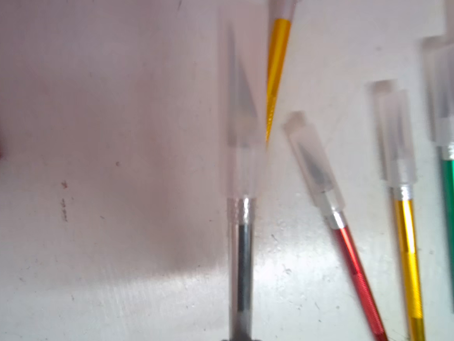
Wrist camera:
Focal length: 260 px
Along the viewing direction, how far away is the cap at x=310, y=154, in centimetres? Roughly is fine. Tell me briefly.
The range from the camera to the cap at x=310, y=154 is 12 cm.
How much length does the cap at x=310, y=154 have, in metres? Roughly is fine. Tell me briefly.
Lengthwise, the cap at x=310, y=154 comes in at around 0.05 m.
